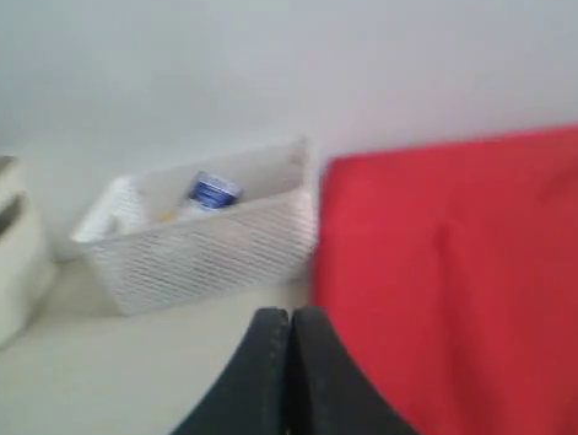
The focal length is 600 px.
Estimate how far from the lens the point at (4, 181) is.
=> 579 millimeters
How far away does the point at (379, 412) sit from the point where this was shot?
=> 82 millimeters
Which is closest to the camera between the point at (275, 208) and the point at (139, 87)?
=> the point at (275, 208)
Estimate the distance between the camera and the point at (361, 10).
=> 571 millimeters
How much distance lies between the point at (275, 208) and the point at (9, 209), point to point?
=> 277 millimeters
